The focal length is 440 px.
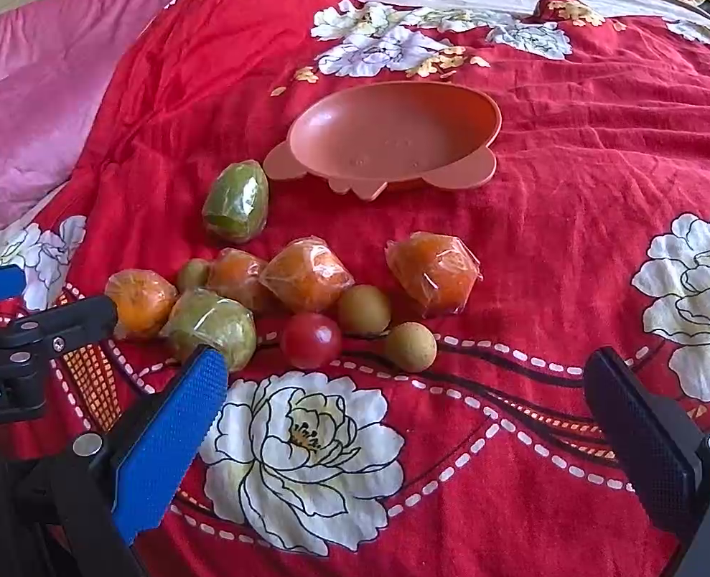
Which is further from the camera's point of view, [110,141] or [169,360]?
[110,141]

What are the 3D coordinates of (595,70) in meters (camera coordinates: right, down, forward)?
(0.224, -0.201, 0.332)

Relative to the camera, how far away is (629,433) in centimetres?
7.9

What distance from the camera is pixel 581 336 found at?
0.185 meters

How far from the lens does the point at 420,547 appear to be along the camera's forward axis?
0.151 metres

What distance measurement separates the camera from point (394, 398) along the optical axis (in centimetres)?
18.8

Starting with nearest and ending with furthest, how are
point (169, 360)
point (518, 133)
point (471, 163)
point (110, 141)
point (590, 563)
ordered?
point (590, 563), point (169, 360), point (471, 163), point (518, 133), point (110, 141)

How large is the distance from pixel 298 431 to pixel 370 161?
0.201 meters

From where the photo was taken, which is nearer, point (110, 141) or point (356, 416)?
point (356, 416)

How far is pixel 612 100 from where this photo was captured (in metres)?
0.308

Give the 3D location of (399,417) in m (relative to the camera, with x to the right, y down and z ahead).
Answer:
(0.018, 0.055, 0.181)

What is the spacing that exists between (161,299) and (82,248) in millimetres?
102

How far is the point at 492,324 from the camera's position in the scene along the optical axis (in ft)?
0.651

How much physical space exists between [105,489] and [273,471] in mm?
117

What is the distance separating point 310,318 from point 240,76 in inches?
15.14

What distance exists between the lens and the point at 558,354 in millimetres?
183

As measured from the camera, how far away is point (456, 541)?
0.150 m

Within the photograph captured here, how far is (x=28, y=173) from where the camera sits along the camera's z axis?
1.180 feet

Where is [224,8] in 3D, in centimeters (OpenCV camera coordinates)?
(-16.9, -32.8, 43.7)

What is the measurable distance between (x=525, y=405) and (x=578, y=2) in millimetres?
573

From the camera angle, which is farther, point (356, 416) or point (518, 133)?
point (518, 133)

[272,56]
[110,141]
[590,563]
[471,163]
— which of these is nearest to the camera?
[590,563]

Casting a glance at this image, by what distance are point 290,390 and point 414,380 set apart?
5.7 centimetres
